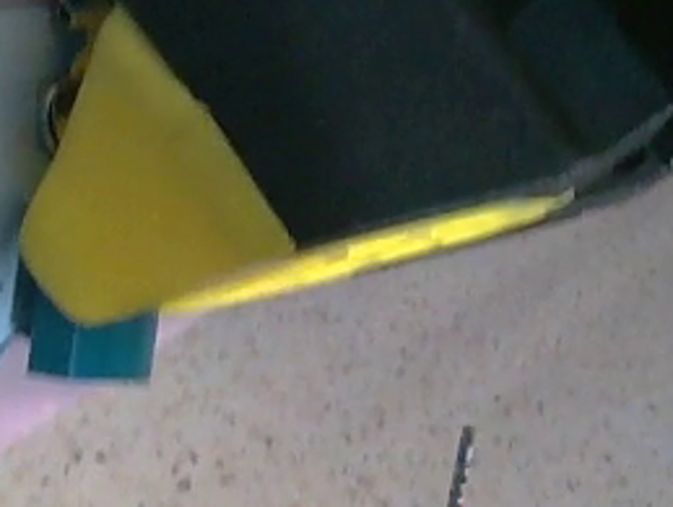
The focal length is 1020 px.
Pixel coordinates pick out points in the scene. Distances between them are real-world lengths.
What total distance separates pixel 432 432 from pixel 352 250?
19.4 cm

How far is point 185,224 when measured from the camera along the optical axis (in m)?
0.119

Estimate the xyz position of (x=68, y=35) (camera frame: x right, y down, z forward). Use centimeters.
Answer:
(-3.9, -3.2, 15.2)

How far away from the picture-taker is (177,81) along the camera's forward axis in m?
0.117

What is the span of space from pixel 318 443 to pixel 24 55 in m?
0.161

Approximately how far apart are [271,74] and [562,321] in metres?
0.308

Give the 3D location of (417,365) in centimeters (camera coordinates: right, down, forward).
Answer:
(2.7, 3.7, 33.2)

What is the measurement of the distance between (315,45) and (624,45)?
3.4 centimetres

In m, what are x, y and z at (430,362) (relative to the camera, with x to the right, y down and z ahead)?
(0.032, 0.037, 0.336)

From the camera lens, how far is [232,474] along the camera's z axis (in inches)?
10.09

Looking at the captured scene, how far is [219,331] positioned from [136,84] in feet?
0.606

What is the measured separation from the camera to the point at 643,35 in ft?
0.367

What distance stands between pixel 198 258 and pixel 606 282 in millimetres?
359

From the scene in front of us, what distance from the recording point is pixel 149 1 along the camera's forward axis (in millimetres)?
118

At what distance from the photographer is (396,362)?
1.075 ft

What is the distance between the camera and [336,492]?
26.8 centimetres

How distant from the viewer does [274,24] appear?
115 mm

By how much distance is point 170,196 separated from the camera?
0.393 feet
